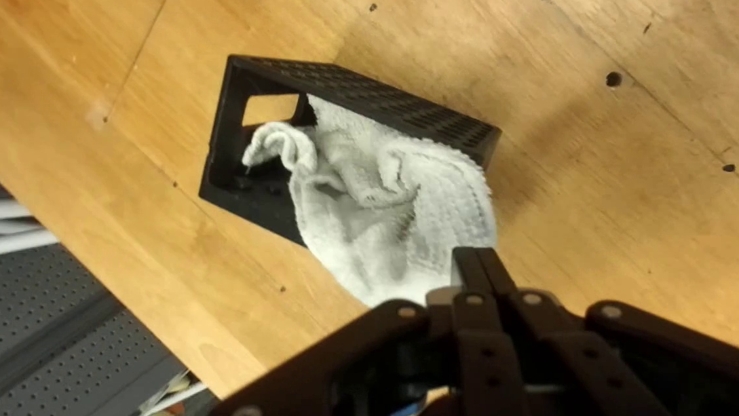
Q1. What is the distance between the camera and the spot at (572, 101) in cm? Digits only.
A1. 31.1

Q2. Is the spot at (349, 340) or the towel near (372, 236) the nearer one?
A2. spot at (349, 340)

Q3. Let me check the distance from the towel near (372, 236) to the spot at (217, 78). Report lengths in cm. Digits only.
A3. 23.8

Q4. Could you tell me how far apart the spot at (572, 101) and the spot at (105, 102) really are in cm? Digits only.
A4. 38.6

